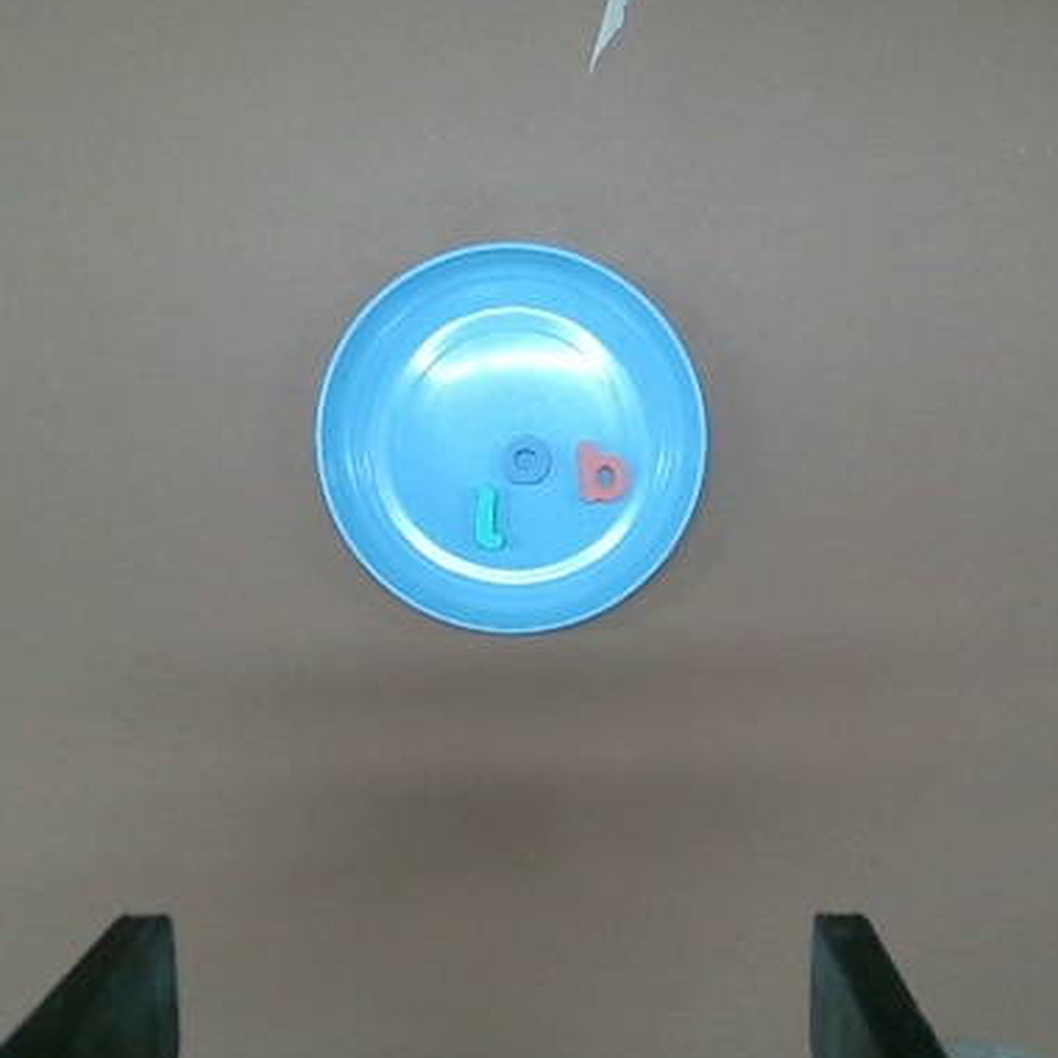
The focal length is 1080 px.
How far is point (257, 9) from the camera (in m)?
0.55
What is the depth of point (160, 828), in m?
0.59
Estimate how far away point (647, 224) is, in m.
0.56
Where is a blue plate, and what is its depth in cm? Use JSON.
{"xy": [413, 393], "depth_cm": 56.5}
